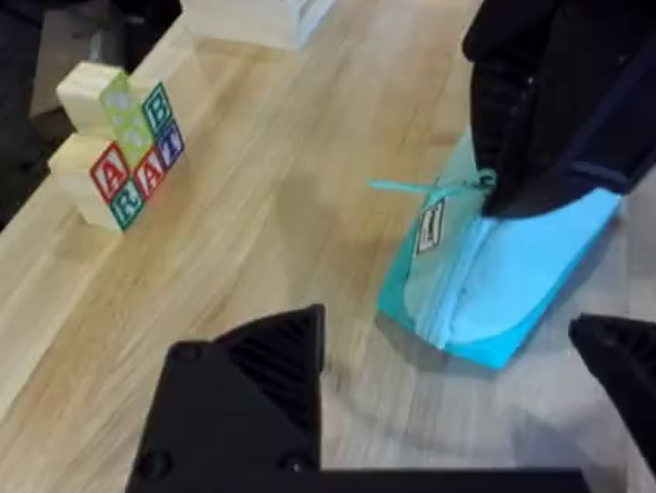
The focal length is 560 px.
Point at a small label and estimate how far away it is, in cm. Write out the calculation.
Location: (431, 219)
Endpoints: (426, 250), (434, 204)
Apparent size = sqrt((434 - 426)^2 + (250 - 204)^2) = 47 px
Physical size ≈ 2.3 cm
Depth = focal length * physical size / apparent size = 560 * 2.3 / 47 = 27.4 cm
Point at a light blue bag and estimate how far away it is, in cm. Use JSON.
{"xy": [479, 268], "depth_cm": 25.3}
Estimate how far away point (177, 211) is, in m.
0.392
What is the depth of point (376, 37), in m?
0.498
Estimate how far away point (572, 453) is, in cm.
27.3
